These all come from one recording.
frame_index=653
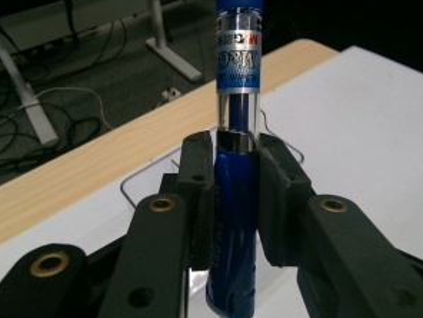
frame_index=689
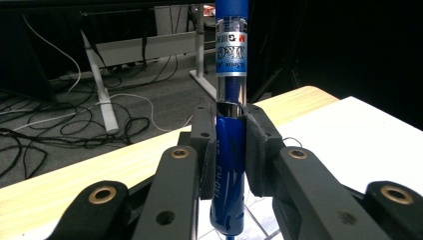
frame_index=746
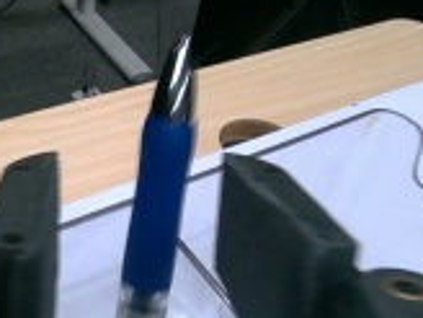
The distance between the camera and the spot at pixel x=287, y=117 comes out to 390 mm.
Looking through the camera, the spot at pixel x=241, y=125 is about 374 mm away.
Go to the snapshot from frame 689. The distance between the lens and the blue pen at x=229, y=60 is 97 mm.
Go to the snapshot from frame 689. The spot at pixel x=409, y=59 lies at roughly 739 mm from the camera.
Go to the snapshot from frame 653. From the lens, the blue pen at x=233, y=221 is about 97 mm away.
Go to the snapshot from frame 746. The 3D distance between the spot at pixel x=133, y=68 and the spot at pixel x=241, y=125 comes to 1207 mm.
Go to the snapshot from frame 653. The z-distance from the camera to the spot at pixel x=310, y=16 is 1230 mm.
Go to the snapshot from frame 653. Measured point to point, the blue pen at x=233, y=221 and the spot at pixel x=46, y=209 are 311 mm apart.
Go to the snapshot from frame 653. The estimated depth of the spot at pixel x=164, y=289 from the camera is 51 mm.
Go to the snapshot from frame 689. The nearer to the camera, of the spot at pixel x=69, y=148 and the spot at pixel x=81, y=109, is the spot at pixel x=69, y=148.
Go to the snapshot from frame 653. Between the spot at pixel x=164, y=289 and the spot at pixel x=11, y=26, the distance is 1562 mm.
